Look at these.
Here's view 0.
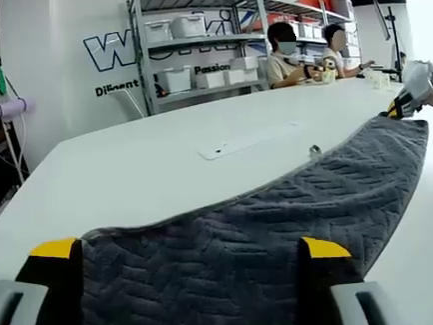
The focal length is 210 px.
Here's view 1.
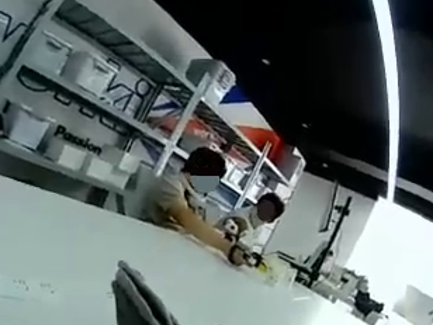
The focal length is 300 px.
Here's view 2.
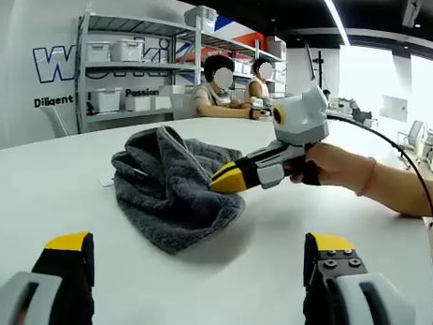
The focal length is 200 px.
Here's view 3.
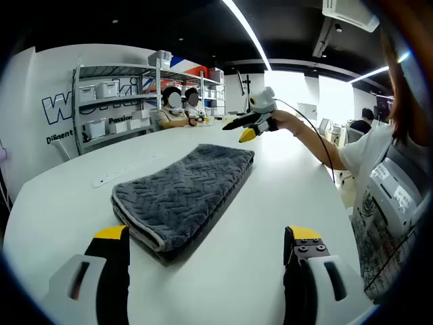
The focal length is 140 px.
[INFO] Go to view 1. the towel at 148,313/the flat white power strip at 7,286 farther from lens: the flat white power strip
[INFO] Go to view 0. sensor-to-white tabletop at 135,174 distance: 0.4 metres
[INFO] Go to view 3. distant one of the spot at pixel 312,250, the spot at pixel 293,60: the spot at pixel 293,60
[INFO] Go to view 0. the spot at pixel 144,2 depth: 1.8 metres
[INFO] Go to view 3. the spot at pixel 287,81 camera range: 4.0 metres
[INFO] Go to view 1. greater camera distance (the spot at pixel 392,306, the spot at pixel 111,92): the spot at pixel 392,306
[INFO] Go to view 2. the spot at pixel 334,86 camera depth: 3.6 metres
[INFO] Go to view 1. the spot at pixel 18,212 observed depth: 0.5 metres
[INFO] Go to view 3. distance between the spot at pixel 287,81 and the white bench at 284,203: 5.5 metres
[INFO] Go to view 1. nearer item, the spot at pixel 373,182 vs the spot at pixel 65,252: the spot at pixel 65,252
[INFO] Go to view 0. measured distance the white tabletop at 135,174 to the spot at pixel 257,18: 3.7 metres
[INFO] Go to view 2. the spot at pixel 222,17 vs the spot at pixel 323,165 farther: the spot at pixel 222,17
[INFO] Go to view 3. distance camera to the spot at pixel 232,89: 5.0 metres
